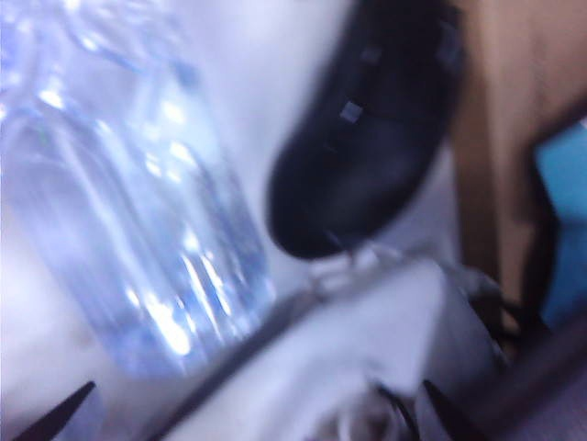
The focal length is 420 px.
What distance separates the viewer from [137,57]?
131 millimetres

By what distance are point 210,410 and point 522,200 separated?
0.639 feet

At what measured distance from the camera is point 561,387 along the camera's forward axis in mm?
134

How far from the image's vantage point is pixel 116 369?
15.7 cm

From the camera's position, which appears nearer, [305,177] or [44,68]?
[44,68]

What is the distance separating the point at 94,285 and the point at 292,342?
7.4 cm

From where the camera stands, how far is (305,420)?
15.1cm

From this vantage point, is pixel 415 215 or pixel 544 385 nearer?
pixel 544 385

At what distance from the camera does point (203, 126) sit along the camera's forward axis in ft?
0.49

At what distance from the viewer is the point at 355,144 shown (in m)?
0.15

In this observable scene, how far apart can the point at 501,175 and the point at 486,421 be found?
5.14 inches

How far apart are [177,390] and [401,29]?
16.5cm

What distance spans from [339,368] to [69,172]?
11.2 centimetres

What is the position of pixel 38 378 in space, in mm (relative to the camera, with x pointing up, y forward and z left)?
(-54, 142, 88)

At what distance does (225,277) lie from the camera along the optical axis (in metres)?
0.17

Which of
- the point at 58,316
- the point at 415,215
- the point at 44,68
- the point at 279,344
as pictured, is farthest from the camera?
the point at 415,215

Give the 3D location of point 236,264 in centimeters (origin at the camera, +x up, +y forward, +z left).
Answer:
(-1.9, 17.4, 2.6)

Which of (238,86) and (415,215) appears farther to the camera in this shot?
(415,215)

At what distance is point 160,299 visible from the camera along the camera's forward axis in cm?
15.9

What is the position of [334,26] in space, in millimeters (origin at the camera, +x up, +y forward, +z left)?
(77, 167, -14)

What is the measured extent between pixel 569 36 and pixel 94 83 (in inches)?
8.87

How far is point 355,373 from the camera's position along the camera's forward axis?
0.490 ft

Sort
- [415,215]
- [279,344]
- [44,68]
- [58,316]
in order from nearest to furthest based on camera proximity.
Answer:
1. [44,68]
2. [58,316]
3. [279,344]
4. [415,215]
